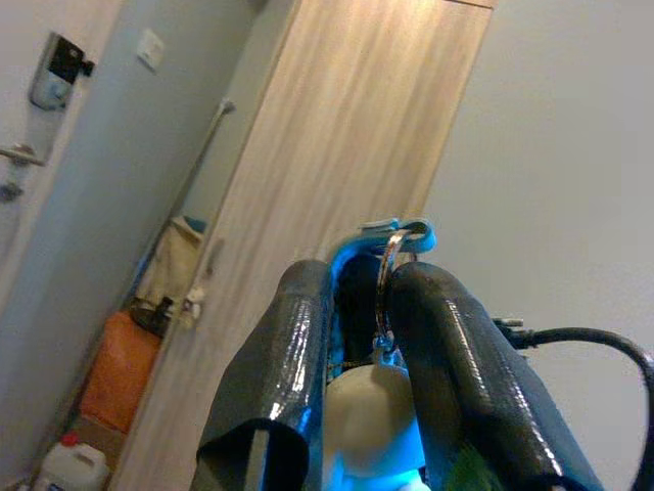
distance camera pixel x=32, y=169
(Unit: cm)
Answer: ~91.7 cm
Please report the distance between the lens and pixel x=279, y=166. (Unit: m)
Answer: ~1.000 m
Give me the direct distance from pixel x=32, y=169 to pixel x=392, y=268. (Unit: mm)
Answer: ~1069 mm
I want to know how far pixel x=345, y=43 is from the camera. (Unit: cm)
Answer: ~98.2 cm
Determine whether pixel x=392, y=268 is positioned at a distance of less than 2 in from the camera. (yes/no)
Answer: No
